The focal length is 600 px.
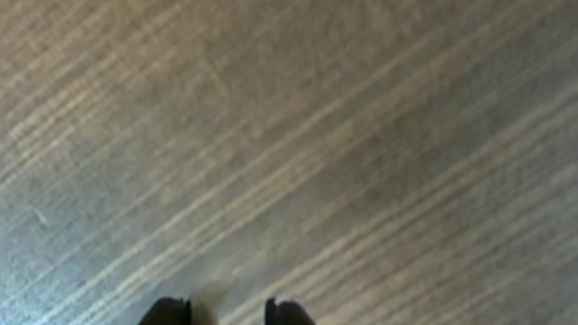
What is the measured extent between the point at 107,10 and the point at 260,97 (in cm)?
4.7

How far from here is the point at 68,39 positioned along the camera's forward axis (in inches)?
5.86

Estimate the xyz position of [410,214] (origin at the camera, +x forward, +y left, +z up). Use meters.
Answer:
(0.145, -0.028, -0.012)

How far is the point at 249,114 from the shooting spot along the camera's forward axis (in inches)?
5.77

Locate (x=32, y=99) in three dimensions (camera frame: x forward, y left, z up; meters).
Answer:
(0.150, 0.068, 0.017)

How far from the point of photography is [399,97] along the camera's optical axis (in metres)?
0.144

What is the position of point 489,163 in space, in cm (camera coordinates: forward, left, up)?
(14.3, -4.6, 0.0)

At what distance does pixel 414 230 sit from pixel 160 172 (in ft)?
0.207

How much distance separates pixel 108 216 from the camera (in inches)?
5.90

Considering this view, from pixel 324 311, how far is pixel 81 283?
0.062m

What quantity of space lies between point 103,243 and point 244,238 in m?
0.036

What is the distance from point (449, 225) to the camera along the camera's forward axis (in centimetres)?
14.4

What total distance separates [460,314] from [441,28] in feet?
0.220

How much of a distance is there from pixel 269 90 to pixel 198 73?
0.061 ft

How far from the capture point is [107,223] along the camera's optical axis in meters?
0.150

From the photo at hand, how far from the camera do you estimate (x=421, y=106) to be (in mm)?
144

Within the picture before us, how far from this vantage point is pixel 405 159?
0.144m

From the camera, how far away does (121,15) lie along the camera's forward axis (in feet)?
0.485
